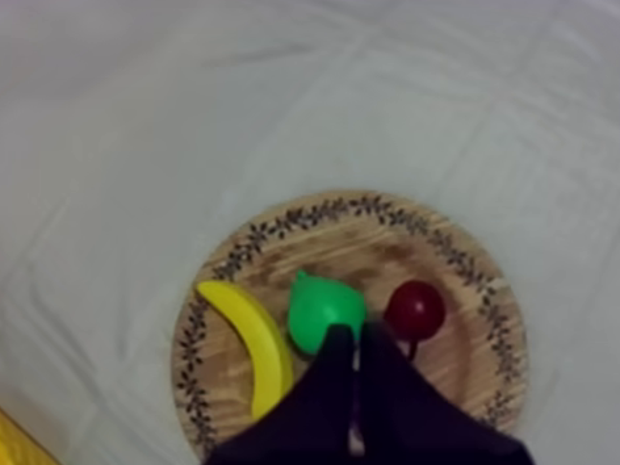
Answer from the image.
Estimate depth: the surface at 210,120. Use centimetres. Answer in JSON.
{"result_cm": 58}
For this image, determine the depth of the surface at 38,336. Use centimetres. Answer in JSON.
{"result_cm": 52}
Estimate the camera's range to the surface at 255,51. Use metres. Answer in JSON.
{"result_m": 0.61}
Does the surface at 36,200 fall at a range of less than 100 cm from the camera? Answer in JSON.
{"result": true}
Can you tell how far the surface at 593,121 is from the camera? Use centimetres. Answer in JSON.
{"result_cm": 49}
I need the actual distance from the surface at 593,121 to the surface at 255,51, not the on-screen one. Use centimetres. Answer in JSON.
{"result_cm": 41}
